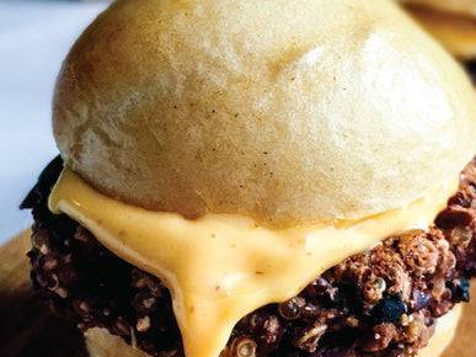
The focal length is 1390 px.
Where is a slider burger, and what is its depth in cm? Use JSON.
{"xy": [267, 197], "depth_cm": 23.8}
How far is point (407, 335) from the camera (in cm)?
24.4
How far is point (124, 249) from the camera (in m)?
0.237
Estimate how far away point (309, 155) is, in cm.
24.0
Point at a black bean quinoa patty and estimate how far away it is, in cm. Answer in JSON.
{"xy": [325, 310], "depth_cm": 23.8}
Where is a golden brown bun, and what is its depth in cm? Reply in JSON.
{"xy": [263, 97], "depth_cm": 24.0}
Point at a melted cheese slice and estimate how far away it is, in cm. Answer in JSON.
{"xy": [226, 254], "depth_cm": 23.4}
